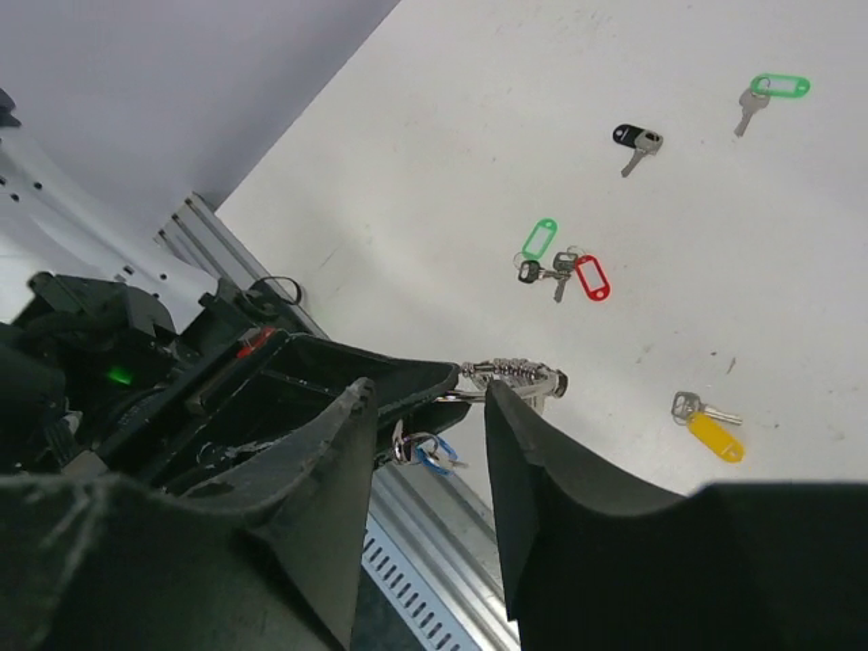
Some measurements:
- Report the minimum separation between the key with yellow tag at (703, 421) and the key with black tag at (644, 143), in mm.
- 221 millimeters
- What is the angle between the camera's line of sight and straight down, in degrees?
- 28 degrees
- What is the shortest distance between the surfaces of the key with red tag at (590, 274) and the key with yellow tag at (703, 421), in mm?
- 108 millimeters
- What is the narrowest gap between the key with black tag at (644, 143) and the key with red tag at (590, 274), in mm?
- 90 millimeters
